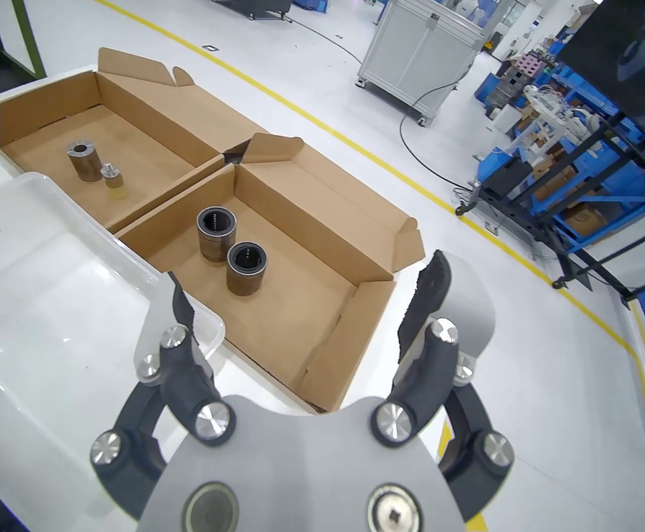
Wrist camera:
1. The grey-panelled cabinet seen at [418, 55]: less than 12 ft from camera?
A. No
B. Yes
B
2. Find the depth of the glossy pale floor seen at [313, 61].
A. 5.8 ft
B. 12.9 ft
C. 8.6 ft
C
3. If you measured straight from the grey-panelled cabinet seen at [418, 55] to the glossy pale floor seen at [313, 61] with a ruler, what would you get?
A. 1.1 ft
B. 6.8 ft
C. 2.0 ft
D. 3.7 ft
D
